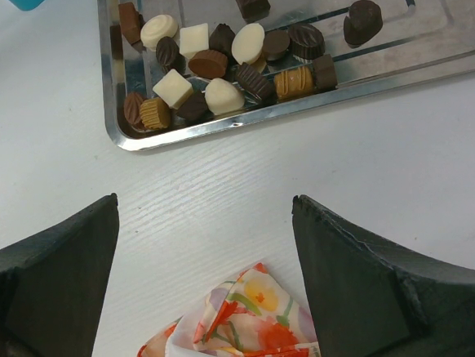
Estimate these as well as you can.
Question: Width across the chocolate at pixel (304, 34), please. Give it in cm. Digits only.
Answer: 2.7

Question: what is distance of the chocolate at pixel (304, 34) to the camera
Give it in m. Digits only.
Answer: 0.297

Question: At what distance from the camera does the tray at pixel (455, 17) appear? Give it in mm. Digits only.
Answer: 281

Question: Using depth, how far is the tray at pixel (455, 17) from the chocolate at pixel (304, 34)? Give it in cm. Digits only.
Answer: 11.9

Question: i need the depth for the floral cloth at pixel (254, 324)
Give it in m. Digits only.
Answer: 0.253

